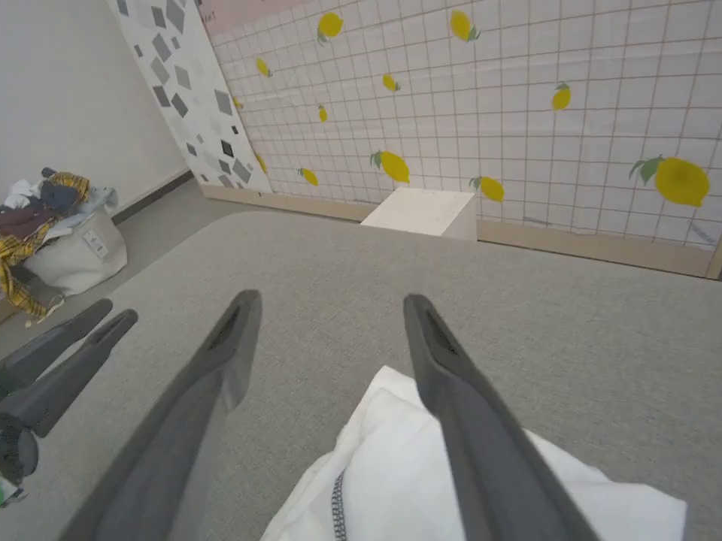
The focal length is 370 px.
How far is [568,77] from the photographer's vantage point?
699 millimetres

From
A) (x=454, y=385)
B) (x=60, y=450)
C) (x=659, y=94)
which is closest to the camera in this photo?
(x=454, y=385)

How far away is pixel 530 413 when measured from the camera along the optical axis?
252 millimetres

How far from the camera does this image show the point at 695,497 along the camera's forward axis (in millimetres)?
199

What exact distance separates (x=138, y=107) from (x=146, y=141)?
6.95 inches

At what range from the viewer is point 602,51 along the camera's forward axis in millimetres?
651

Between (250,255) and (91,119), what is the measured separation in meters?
1.854

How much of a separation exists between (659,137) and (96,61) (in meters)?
2.187

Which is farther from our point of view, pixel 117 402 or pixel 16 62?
pixel 16 62

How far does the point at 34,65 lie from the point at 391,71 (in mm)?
1743

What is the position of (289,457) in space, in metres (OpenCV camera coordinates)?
(-0.051, 0.133, 0.260)

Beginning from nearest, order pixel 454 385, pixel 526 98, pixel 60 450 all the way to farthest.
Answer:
pixel 454 385, pixel 60 450, pixel 526 98

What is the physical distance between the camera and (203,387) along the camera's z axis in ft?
0.242

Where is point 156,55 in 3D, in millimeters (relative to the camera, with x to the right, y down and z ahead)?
(-766, -813, 1310)

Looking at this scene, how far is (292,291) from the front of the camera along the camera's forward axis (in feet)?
1.355

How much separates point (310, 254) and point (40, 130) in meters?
1.930

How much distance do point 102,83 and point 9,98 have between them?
0.408 m

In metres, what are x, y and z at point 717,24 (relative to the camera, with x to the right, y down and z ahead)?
(0.515, -0.355, 0.554)

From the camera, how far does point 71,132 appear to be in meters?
1.667

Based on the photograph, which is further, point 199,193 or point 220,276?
point 199,193

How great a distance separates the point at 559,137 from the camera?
0.772m

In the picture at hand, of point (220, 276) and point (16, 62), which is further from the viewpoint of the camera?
point (16, 62)

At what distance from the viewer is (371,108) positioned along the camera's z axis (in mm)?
965
